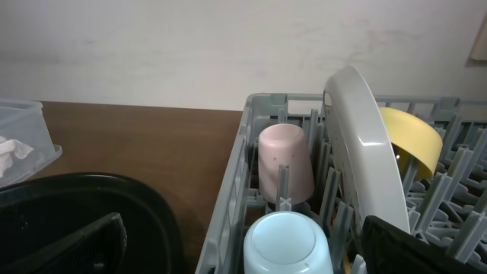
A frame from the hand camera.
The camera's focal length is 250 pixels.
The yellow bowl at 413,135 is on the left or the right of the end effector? right
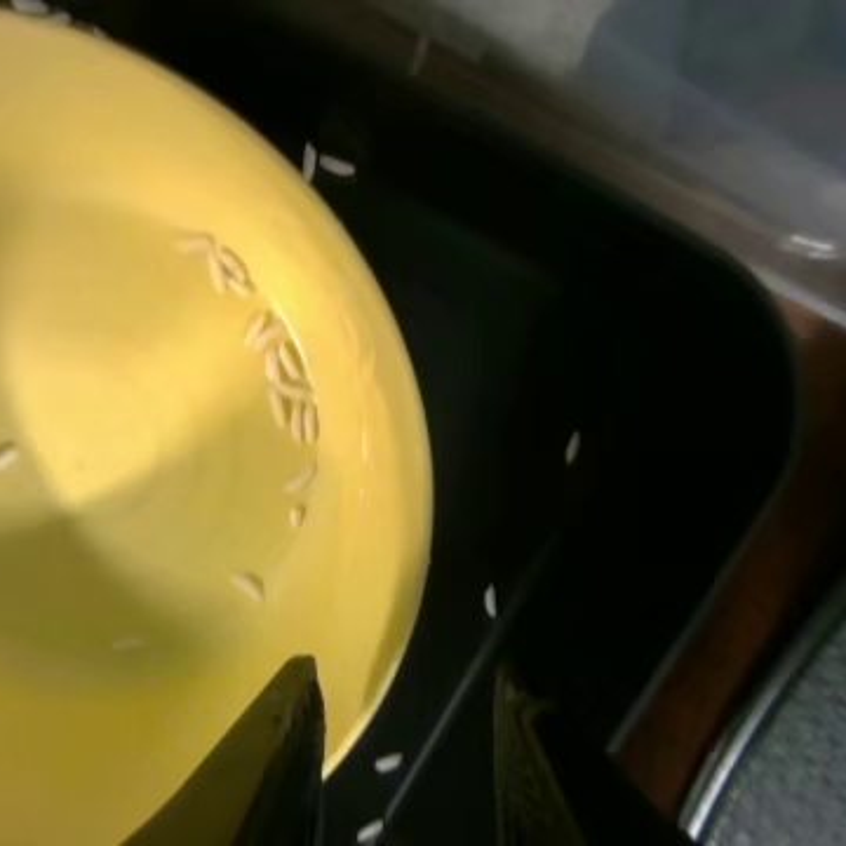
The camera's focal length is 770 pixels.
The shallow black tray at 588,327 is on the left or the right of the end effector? right
